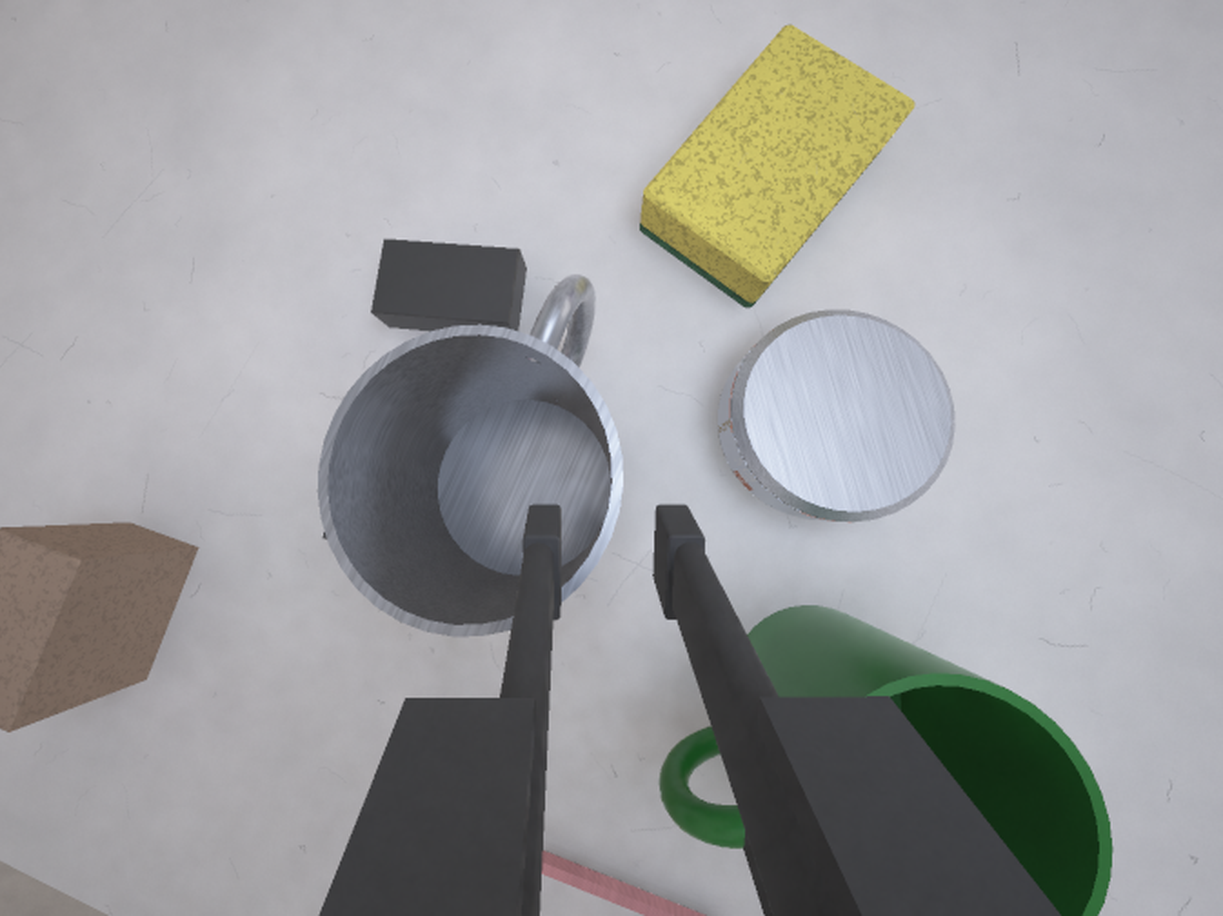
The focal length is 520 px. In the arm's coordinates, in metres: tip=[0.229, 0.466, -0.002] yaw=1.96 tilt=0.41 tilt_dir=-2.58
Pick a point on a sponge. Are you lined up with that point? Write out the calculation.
Sponge: pixel (769, 164)
Where the gripper would land: (607, 541)
Error right in the picture ≈ 0.071 m
Error up in the picture ≈ 0.151 m
Picture right, in the arm's axes = (cos(yaw), sin(yaw)) = (cos(1.96), sin(1.96)) = (-0.379, 0.925)
Picture up, in the arm's axes = (-sin(yaw), cos(yaw)) = (-0.925, -0.379)
Move = error right · picture right + error up · picture up = 0.071 · (-0.379, 0.925) + 0.151 · (-0.925, -0.379) = (-0.167, 0.008) m
Goal = tip + move = (0.229, 0.466) + (-0.167, 0.008) = (0.062, 0.474) m
Length of the move = √((-0.167)² + 0.008²) = 0.167 m
Lined up (within 0.02 m)? 0.167 ≥ 0.02, so no
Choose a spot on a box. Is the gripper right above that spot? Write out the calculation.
Box: pixel (447, 286)
Where the gripper would land: (607, 541)
Error right in the picture ≈ -0.071 m
Error up in the picture ≈ 0.107 m
Picture right, in the arm's axes = (cos(yaw), sin(yaw)) = (cos(1.96), sin(1.96)) = (-0.379, 0.925)
Picture up, in the arm's axes = (-sin(yaw), cos(yaw)) = (-0.925, -0.379)
Move = error right · picture right + error up · picture up = -0.071 · (-0.379, 0.925) + 0.107 · (-0.925, -0.379) = (-0.072, -0.106) m
Goal = tip + move = (0.229, 0.466) + (-0.072, -0.106) = (0.157, 0.360) m
Length of the move = √((-0.072)² + (-0.106)²) = 0.128 m
Lined up (within 0.02 m)? 0.128 ≥ 0.02, so no
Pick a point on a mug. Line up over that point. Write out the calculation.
Mug: pixel (471, 467)
Where the gripper would land: (607, 541)
Error right in the picture ≈ -0.063 m
Error up in the picture ≈ 0.026 m
Picture right, in the arm's axes = (cos(yaw), sin(yaw)) = (cos(1.96), sin(1.96)) = (-0.379, 0.925)
Picture up, in the arm's axes = (-sin(yaw), cos(yaw)) = (-0.925, -0.379)
Move = error right · picture right + error up · picture up = -0.063 · (-0.379, 0.925) + 0.026 · (-0.925, -0.379) = (0.000, -0.068) m
Goal = tip + move = (0.229, 0.466) + (0.000, -0.068) = (0.229, 0.398) m
Length of the move = √(0.000² + (-0.068)²) = 0.068 m
Lined up to begin with (within 0.02 m)? 0.068 ≥ 0.02, so no
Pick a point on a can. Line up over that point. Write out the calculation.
Can: pixel (836, 418)
Where the gripper would land: (607, 541)
Error right in the picture ≈ 0.088 m
Error up in the picture ≈ 0.042 m
Picture right, in the arm's axes = (cos(yaw), sin(yaw)) = (cos(1.96), sin(1.96)) = (-0.379, 0.925)
Picture up, in the arm's axes = (-sin(yaw), cos(yaw)) = (-0.925, -0.379)
Move = error right · picture right + error up · picture up = 0.088 · (-0.379, 0.925) + 0.042 · (-0.925, -0.379) = (-0.072, 0.065) m
Goal = tip + move = (0.229, 0.466) + (-0.072, 0.065) = (0.157, 0.531) m
Length of the move = √((-0.072)² + 0.065²) = 0.097 m
Lined up to begin with (within 0.02 m)? 0.097 ≥ 0.02, so no
